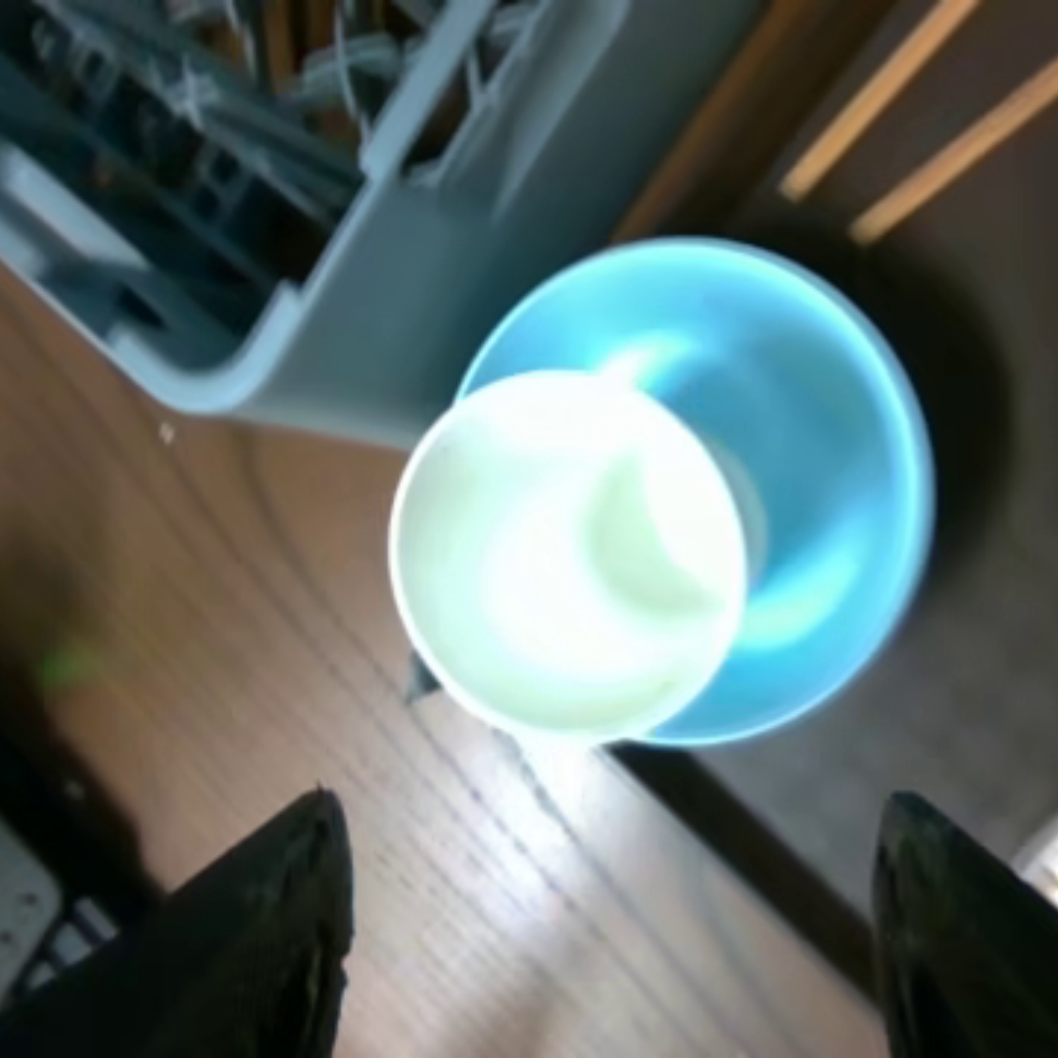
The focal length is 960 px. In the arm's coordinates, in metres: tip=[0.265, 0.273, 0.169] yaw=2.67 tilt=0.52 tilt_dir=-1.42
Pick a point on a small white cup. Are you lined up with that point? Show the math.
Small white cup: pixel (539, 548)
Spot straight below the gripper: (788, 661)
Gap right in the image ~ -0.051 m
Gap up in the image ~ 0.028 m
Image right, in the arm's axes = (cos(yaw), sin(yaw)) = (cos(2.67), sin(2.67)) = (-0.891, 0.454)
Image up, in the arm's axes = (-sin(yaw), cos(yaw)) = (-0.454, -0.891)
Move = gap right * image right + gap up * image up = -0.051 * (-0.891, 0.454) + 0.028 * (-0.454, -0.891) = (0.033, -0.048) m
New position = tip + move = (0.265, 0.273) + (0.033, -0.048) = (0.298, 0.225) m
Distance to move = sqrt(0.033**2 + (-0.048)**2) = 0.058 m
Lined up (within 0.02 m)? 0.058 >= 0.02, so no
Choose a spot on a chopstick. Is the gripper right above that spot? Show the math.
Chopstick: pixel (983, 130)
Spot straight below the gripper: (788, 661)
Gap right in the image ~ 0.045 m
Gap up in the image ~ 0.134 m
Image right, in the arm's axes = (cos(yaw), sin(yaw)) = (cos(2.67), sin(2.67)) = (-0.891, 0.454)
Image up, in the arm's axes = (-sin(yaw), cos(yaw)) = (-0.454, -0.891)
Move = gap right * image right + gap up * image up = 0.045 * (-0.891, 0.454) + 0.134 * (-0.454, -0.891) = (-0.101, -0.099) m
New position = tip + move = (0.265, 0.273) + (-0.101, -0.099) = (0.164, 0.174) m
Distance to move = sqrt((-0.101)**2 + (-0.099)**2) = 0.141 m
Lined up (within 0.02 m)? 0.141 >= 0.02, so no
